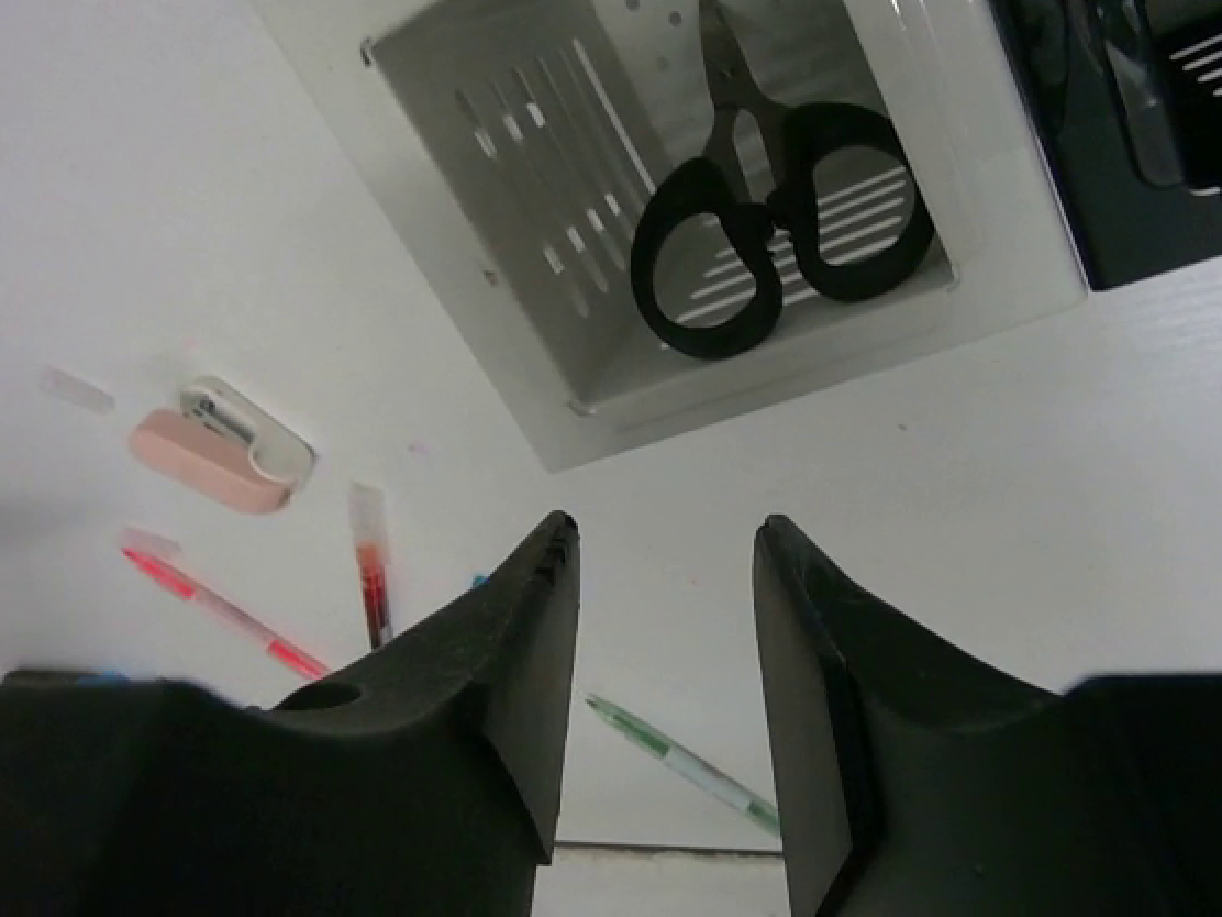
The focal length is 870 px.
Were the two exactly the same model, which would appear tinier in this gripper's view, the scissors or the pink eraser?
the pink eraser

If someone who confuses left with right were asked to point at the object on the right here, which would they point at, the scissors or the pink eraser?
the pink eraser

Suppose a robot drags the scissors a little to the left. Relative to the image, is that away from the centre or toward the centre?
toward the centre

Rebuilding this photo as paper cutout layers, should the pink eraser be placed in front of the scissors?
no

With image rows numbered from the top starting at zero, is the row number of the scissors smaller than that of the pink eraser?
yes

